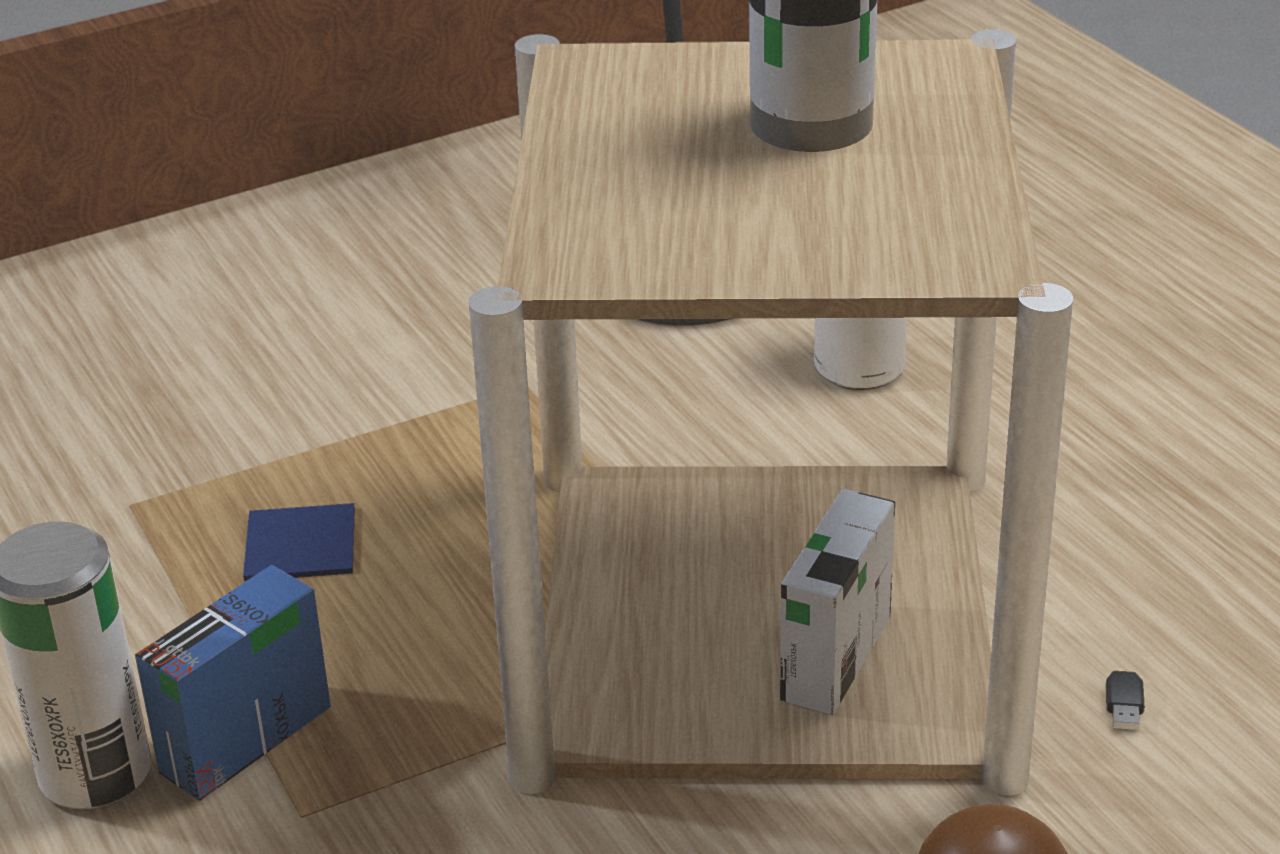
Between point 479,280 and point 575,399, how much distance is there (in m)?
0.24

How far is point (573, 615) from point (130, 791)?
233 millimetres

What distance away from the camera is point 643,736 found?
1.09 metres

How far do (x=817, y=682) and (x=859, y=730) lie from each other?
3.0 cm

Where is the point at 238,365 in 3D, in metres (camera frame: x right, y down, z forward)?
(-0.239, -0.037, 1.376)

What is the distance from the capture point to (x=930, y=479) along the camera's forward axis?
1245 millimetres

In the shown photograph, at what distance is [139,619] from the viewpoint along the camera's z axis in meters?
1.19

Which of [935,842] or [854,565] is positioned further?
[854,565]

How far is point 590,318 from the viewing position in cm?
93.2

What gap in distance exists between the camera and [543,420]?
1.24 m

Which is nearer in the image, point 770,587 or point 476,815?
point 476,815

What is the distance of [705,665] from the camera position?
1.13 meters

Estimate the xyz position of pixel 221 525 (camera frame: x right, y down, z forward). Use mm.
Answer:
(-226, 53, 1246)

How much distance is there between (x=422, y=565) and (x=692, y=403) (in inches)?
8.06

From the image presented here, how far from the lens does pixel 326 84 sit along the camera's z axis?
60.58 inches

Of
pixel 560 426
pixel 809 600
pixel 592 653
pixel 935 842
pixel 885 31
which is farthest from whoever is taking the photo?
pixel 885 31

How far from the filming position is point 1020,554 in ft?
3.22
